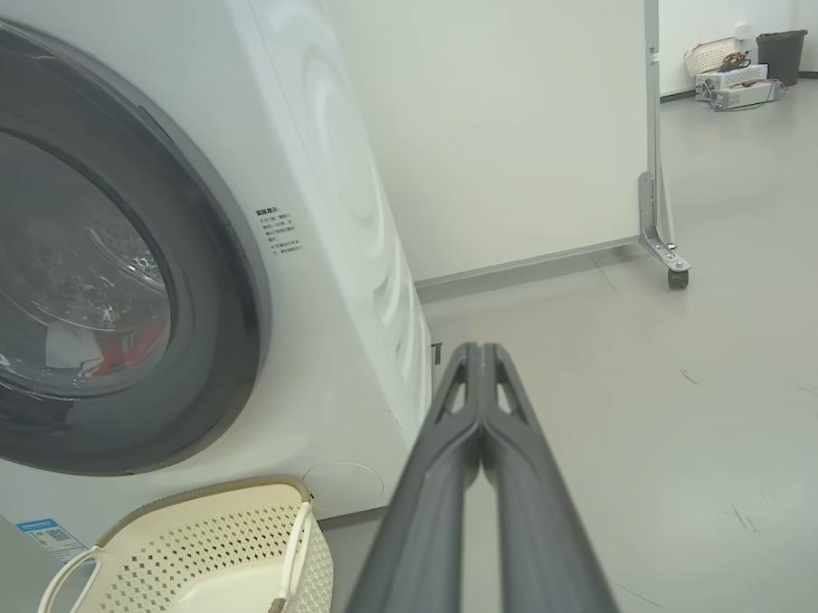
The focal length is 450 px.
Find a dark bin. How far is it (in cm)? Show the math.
Pixel: (783, 55)
Endpoints: (780, 31), (785, 85)
Size in the image = sqrt((785 - 780)^2 + (85 - 31)^2) = 54 px
Real size: about 27.3 cm
Distance = focal length * real size / size in the image = 450 * 27.3 / 54 = 227.5 cm
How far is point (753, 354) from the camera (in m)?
0.788
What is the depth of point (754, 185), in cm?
143.4
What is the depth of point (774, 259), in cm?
103.2
